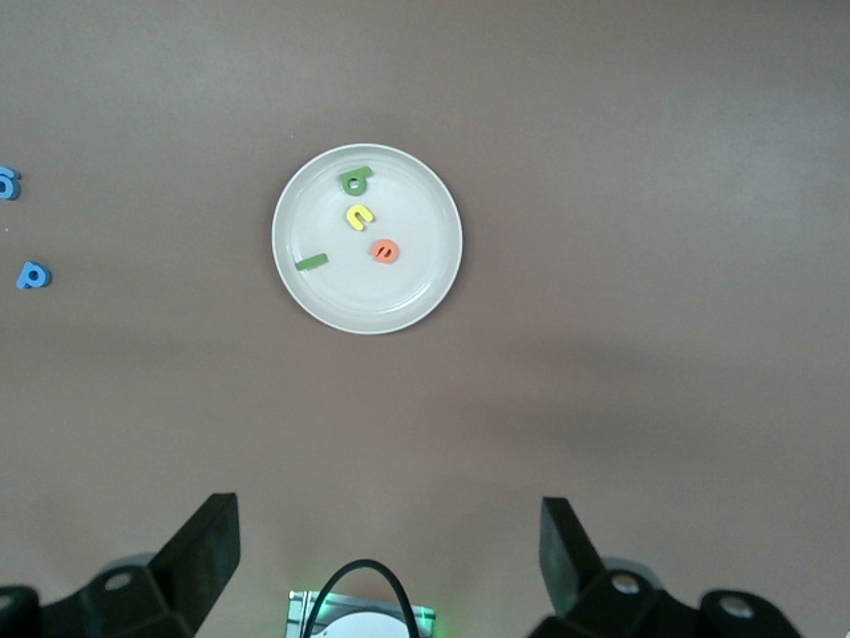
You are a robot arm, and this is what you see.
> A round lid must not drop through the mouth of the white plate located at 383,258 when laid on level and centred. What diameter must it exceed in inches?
7
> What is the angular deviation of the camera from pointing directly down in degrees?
15
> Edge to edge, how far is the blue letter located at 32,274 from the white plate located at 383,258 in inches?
10
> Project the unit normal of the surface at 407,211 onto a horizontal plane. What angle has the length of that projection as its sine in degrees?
2
